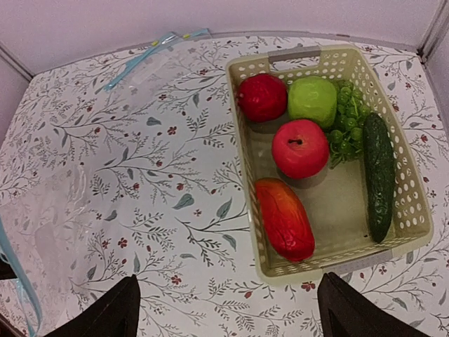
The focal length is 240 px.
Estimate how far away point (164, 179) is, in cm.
36.3
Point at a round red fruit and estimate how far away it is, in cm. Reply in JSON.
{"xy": [299, 147], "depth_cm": 27.1}
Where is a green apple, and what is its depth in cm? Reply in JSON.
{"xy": [313, 100], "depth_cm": 28.7}
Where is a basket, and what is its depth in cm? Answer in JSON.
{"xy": [242, 140], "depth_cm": 28.3}
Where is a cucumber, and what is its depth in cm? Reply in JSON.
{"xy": [379, 175], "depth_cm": 25.1}
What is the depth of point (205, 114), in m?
0.39
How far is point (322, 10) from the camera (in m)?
0.39
